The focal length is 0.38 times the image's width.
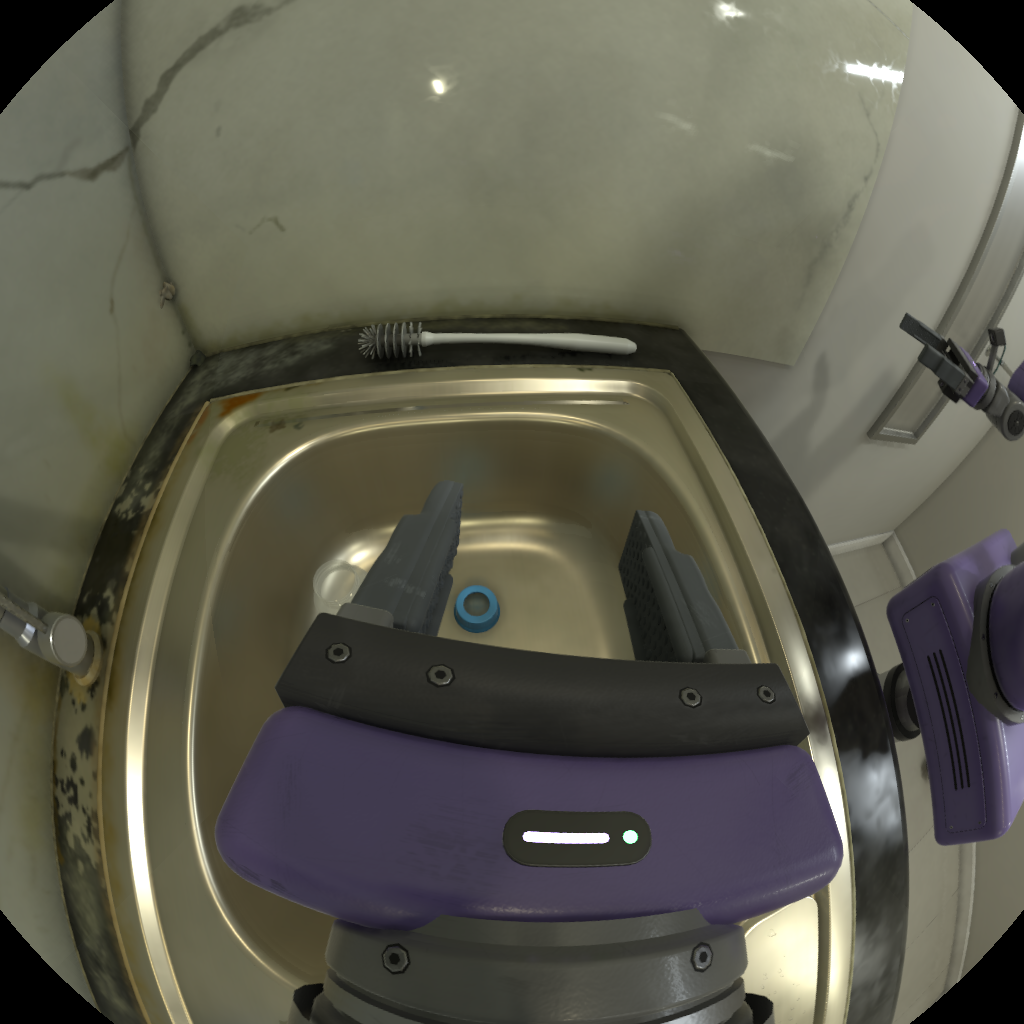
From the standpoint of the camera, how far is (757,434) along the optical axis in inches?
13.11

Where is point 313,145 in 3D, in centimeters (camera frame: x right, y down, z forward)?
(-18.8, -34.7, 21.8)

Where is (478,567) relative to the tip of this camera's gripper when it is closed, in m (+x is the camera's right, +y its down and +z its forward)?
(-0.049, 0.053, 0.258)

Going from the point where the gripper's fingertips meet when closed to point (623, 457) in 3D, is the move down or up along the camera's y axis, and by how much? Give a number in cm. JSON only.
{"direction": "up", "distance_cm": 5.4}

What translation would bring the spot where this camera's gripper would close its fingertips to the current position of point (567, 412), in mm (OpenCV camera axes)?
(36, -94, 184)

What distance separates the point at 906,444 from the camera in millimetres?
734

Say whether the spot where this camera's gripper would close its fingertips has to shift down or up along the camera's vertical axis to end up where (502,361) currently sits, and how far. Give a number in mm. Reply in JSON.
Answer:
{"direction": "up", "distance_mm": 153}

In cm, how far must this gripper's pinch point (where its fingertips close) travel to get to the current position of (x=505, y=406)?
20.9

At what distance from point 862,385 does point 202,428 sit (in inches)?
42.44

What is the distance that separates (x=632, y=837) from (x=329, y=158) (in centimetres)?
46.8

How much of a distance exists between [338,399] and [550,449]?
20.4 centimetres

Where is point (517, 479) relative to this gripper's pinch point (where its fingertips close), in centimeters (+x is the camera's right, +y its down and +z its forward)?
(-0.8, -3.8, 23.6)

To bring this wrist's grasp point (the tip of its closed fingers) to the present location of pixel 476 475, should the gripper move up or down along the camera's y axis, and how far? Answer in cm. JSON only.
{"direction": "up", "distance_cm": 4.2}

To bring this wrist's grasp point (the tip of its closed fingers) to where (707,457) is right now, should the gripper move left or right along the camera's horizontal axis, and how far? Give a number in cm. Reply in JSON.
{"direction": "right", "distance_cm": 15.4}

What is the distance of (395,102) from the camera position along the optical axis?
0.661 feet

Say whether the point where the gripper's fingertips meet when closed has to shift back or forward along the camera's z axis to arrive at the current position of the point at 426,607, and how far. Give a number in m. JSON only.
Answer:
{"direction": "back", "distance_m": 0.064}

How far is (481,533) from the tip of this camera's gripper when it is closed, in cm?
27.7

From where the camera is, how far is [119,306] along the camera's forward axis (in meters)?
0.21

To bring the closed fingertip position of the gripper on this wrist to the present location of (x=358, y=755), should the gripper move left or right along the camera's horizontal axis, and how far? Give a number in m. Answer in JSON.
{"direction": "left", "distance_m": 0.034}

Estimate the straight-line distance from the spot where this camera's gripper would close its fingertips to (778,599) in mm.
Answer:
199
